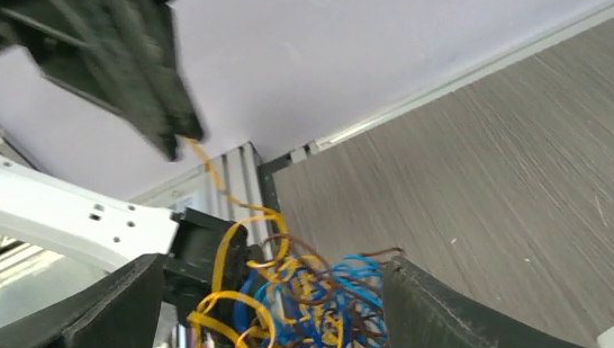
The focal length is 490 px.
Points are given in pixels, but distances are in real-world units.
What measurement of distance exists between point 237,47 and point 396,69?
0.757 ft

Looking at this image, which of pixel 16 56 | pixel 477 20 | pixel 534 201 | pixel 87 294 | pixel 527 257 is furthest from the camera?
pixel 477 20

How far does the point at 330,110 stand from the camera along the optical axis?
2.429ft

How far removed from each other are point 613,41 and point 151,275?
63.3cm

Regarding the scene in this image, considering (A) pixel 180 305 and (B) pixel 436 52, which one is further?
(B) pixel 436 52

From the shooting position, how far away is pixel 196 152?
0.741m

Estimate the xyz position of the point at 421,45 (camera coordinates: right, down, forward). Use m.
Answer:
(0.158, -0.178, 0.703)

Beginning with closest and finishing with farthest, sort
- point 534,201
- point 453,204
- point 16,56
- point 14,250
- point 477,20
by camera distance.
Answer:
point 534,201, point 453,204, point 16,56, point 477,20, point 14,250

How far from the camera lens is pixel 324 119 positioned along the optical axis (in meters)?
0.748

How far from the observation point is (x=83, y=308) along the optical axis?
94 mm

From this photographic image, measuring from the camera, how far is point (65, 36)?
142mm

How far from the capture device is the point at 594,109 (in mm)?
530

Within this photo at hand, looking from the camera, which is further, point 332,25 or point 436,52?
point 436,52

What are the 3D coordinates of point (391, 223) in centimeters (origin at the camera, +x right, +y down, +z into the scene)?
(9.1, 5.4, 53.0)

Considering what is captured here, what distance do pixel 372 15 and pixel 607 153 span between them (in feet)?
1.077

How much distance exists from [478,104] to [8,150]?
0.622 meters

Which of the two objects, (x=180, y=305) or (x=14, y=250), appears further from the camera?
(x=14, y=250)

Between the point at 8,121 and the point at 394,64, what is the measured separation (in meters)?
0.543

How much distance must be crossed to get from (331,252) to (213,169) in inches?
10.30

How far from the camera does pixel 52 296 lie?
0.677 m

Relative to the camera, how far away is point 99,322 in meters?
0.094

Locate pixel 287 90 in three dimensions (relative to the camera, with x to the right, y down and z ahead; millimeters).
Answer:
(-29, -118, 704)

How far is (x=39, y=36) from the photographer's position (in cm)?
16.1
